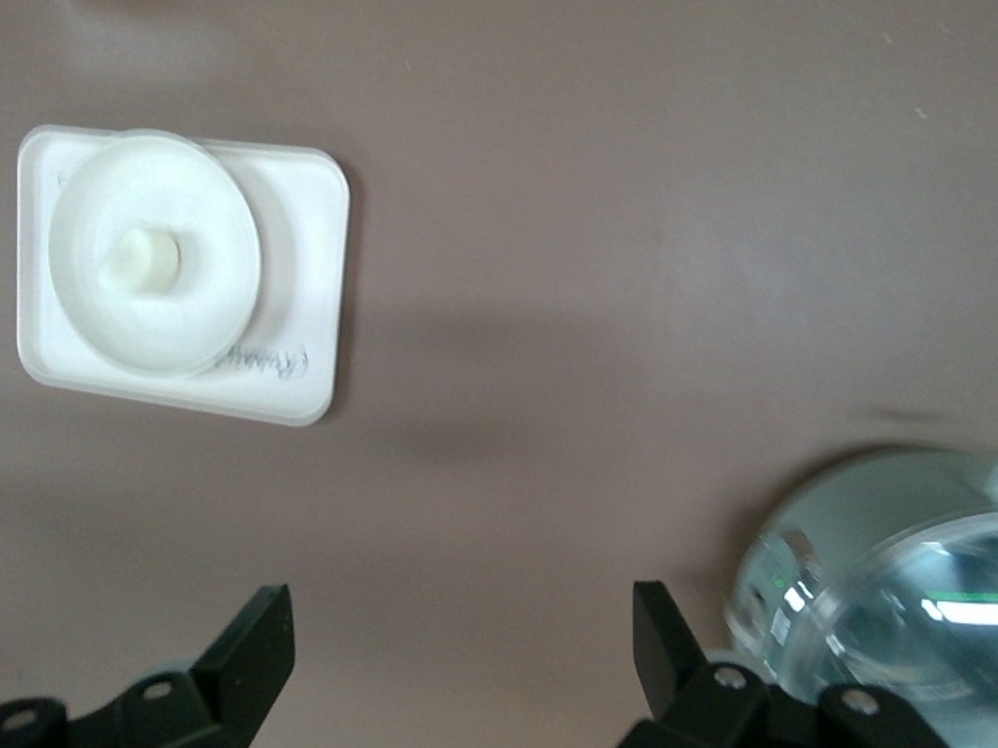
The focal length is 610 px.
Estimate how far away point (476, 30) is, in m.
0.450
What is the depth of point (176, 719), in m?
0.096
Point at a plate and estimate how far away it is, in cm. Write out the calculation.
Position in the image: (92, 295)
Endpoints: (74, 172), (239, 337)
Size in the image = sqrt((239 - 74)**2 + (337 - 172)**2) = 233 px
Actual size ~ 19.0 cm
Depth = focal length * actual size / size in the image = 610 * 19.0 / 233 = 49.7 cm
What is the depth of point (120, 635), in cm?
57.3
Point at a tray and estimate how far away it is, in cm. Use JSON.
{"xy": [295, 390], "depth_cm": 50.7}
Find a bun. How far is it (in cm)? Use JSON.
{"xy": [152, 257], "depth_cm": 47.5}
